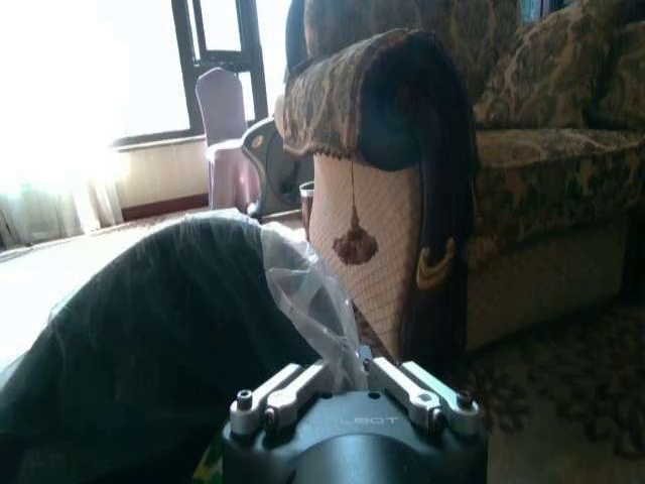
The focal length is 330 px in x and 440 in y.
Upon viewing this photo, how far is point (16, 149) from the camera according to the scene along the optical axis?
2.524 metres

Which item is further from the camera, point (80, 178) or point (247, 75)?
point (247, 75)

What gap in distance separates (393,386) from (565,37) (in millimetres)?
1292

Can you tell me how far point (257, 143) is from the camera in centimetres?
230.7

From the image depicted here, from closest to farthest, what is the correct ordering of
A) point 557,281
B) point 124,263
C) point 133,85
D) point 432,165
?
point 124,263 → point 432,165 → point 557,281 → point 133,85

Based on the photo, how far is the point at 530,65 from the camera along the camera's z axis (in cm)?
114.9

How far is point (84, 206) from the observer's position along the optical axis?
2690 millimetres

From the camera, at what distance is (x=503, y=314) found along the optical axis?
940 millimetres

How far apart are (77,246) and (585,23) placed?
303.8cm

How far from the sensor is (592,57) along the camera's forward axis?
1.015m

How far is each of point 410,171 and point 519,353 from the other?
0.571 metres

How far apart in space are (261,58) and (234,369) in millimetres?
3223

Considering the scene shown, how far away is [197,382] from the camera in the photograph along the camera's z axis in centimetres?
23.4

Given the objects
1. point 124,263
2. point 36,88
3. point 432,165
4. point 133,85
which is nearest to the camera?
point 124,263

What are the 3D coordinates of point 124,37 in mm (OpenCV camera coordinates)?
(-1713, -1356, 2777)

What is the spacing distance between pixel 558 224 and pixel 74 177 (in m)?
3.202

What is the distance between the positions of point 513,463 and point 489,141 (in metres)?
0.588

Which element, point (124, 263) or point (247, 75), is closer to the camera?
point (124, 263)

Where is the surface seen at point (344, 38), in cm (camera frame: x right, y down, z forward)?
(6.9, -57.0, 117.9)

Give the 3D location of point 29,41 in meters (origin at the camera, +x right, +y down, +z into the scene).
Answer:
(-2.183, -1.152, 2.414)

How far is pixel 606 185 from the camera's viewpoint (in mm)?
850

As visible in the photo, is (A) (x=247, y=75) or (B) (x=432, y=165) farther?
(A) (x=247, y=75)

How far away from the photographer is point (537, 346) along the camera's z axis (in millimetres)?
1002
